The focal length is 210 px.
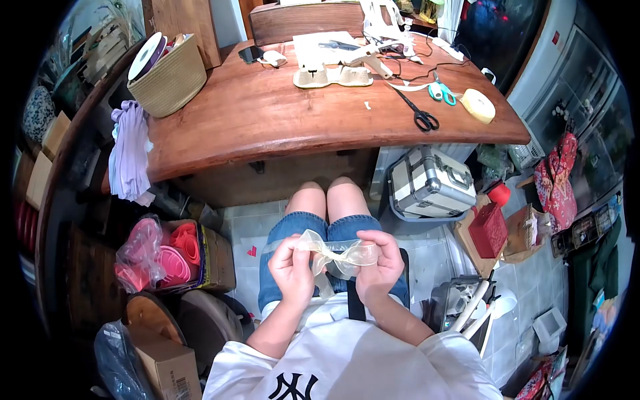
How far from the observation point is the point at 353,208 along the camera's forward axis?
0.583 meters

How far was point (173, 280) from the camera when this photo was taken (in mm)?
598

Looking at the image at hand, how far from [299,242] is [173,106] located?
2.089 ft

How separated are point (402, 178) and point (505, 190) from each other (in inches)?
38.04

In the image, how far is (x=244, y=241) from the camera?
1.072 metres

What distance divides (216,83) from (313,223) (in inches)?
22.44

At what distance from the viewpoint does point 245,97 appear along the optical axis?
495mm

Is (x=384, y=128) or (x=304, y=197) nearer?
(x=384, y=128)

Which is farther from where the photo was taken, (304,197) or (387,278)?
(304,197)

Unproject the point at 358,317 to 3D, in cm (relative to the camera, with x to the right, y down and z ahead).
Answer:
(5.7, 24.2, 34.3)

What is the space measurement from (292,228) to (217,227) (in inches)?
32.08

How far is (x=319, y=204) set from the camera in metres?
0.608

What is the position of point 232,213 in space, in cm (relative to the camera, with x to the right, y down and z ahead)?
(-58.4, 13.1, 114.9)

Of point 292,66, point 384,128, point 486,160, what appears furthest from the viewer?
point 486,160

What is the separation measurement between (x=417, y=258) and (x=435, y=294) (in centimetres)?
23.5

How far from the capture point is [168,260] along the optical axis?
71.9 centimetres

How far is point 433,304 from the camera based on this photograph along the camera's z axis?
0.854 meters

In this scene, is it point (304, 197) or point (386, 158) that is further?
point (386, 158)

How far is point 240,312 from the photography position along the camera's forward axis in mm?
859

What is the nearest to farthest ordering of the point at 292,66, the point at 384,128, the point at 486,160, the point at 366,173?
1. the point at 384,128
2. the point at 292,66
3. the point at 486,160
4. the point at 366,173

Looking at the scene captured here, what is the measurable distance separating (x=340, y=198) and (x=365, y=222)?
0.101 meters

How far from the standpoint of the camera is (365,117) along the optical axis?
445mm

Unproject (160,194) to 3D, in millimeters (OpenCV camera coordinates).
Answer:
(-922, 18, 850)
